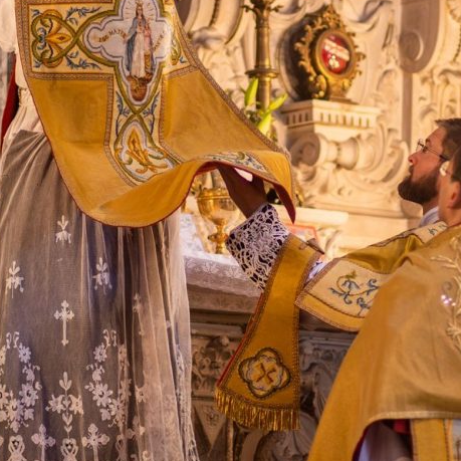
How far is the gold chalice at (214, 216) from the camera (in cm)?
700.0
